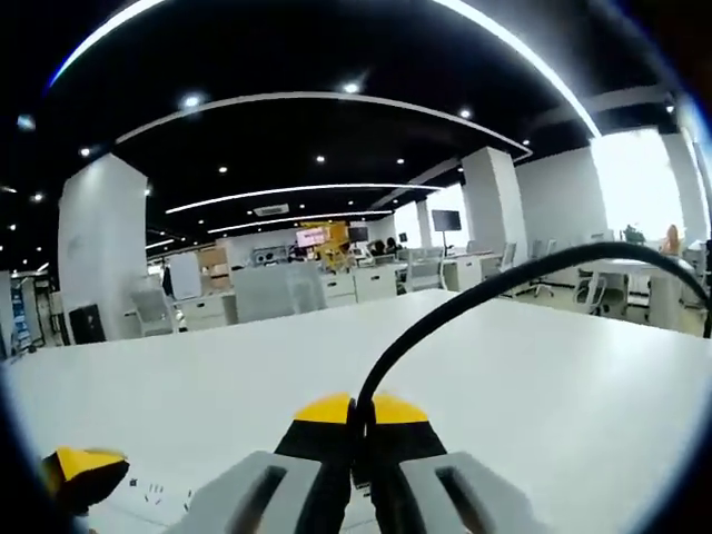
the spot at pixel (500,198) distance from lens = 118.4 in.
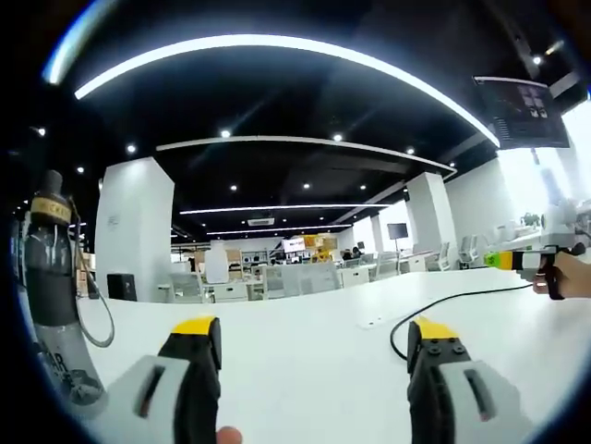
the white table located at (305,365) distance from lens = 10.2 in.
